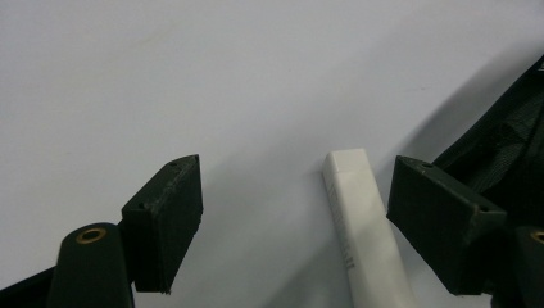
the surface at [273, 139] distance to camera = 16.5cm
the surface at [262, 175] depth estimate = 15.3cm
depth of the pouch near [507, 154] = 10.2cm
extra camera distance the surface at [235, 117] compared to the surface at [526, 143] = 7.4cm
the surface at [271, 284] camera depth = 12.8cm
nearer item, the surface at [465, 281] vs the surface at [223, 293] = the surface at [465, 281]
